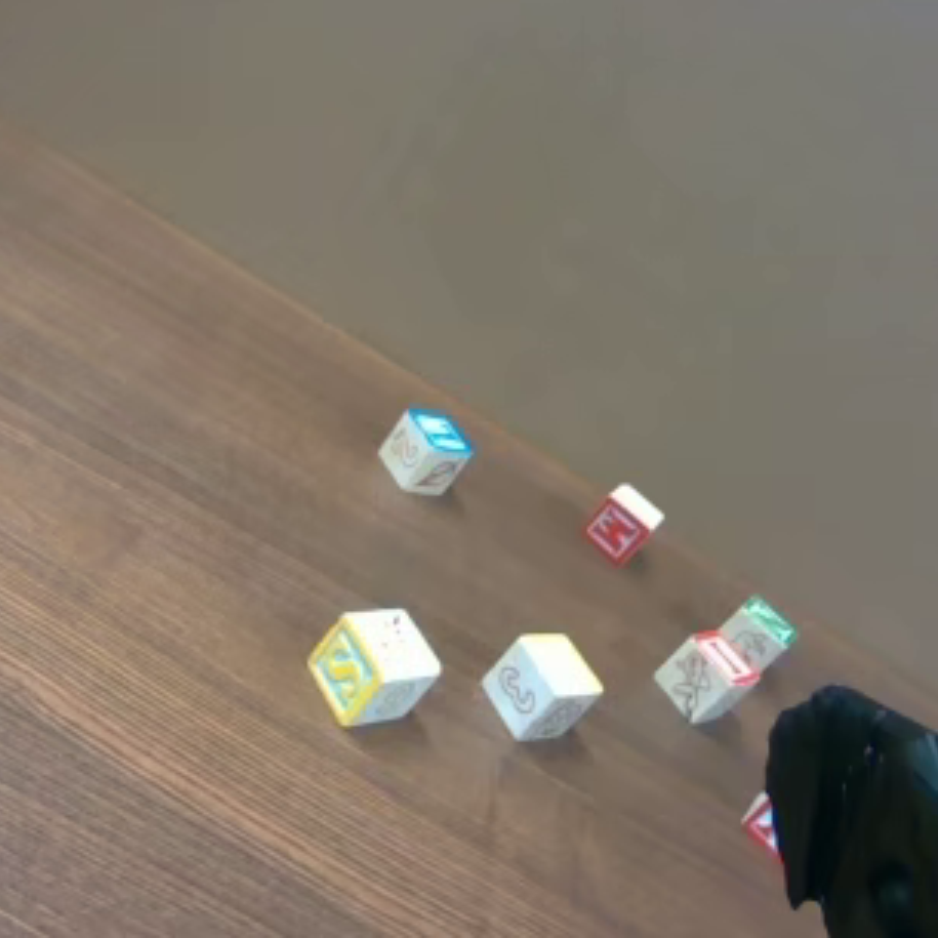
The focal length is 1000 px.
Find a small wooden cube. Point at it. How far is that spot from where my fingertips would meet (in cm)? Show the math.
Where the fingertips would meet: at (318, 740), depth ≈ 9.5 cm
Small wooden cube: at (545, 687), depth ≈ 38.2 cm
Ahead = object depth − fingertip depth = 38.2 − 9.5 = 28.7 cm
Right of the fingertips ≈ 8.4 cm
Down from the fingertips ≈ 8.1 cm
Total distance = √(ahead² + right² + down²) = √(28.7² + 8.4² + 8.1²) = 31.0 cm
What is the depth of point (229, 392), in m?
0.495
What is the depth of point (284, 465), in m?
0.464
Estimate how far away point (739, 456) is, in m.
0.610
